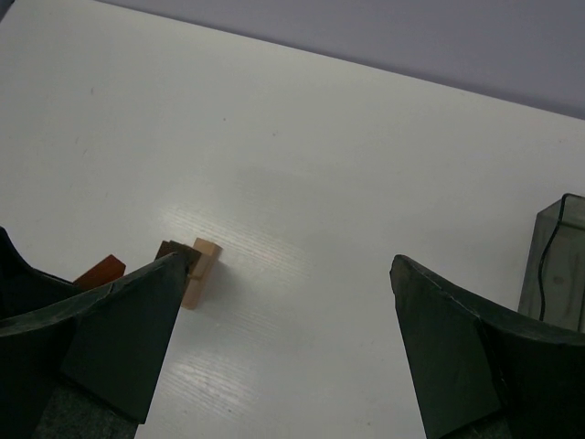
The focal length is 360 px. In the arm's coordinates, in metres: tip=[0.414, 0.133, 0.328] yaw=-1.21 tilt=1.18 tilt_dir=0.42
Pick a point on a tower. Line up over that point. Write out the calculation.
Tower: at (200, 270)
Where the gripper would land: (331, 306)
Offset right in the image ~ -0.159 m
Offset up in the image ~ 0.042 m
Image right, in the arm's axes = (cos(yaw), sin(yaw)) = (cos(-1.21), sin(-1.21)) = (0.353, -0.936)
Image up, in the arm's axes = (-sin(yaw), cos(yaw)) = (0.936, 0.353)
Move = offset right * image right + offset up * image up = -0.159 * (0.353, -0.936) + 0.042 * (0.936, 0.353) = (-0.017, 0.164) m
Target = tip + move = (0.414, 0.133) + (-0.017, 0.164) = (0.397, 0.297) m
Length of the move = sqrt((-0.017)**2 + 0.164**2) = 0.165 m
Already lined up (within 0.02 m)? 0.165 >= 0.02, so no
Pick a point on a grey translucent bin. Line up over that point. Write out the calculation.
Grey translucent bin: at (556, 265)
Where the gripper would land: (331, 306)
Offset right in the image ~ 0.255 m
Offset up in the image ~ 0.042 m
Image right, in the arm's axes = (cos(yaw), sin(yaw)) = (cos(-1.21), sin(-1.21)) = (0.353, -0.936)
Image up, in the arm's axes = (-sin(yaw), cos(yaw)) = (0.936, 0.353)
Move = offset right * image right + offset up * image up = 0.255 * (0.353, -0.936) + 0.042 * (0.936, 0.353) = (0.129, -0.224) m
Target = tip + move = (0.414, 0.133) + (0.129, -0.224) = (0.543, -0.091) m
Length of the move = sqrt(0.129**2 + (-0.224)**2) = 0.258 m
Already lined up (within 0.02 m)? 0.258 >= 0.02, so no
